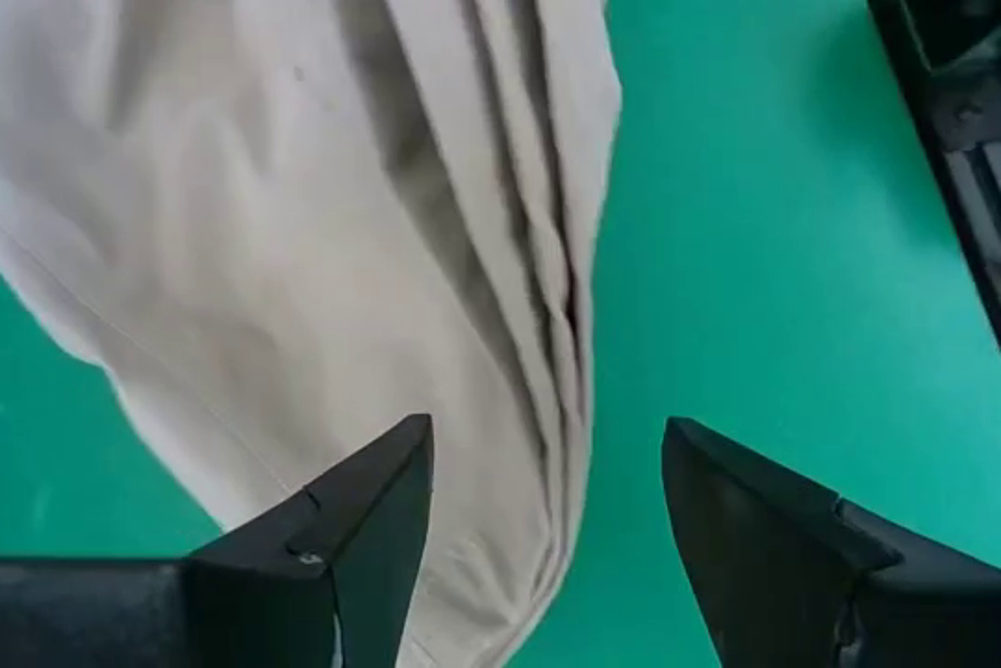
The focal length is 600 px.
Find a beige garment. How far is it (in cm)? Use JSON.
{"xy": [288, 179], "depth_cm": 18.9}
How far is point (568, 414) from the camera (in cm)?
18.1
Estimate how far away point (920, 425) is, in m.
0.18
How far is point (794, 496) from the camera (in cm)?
7.2
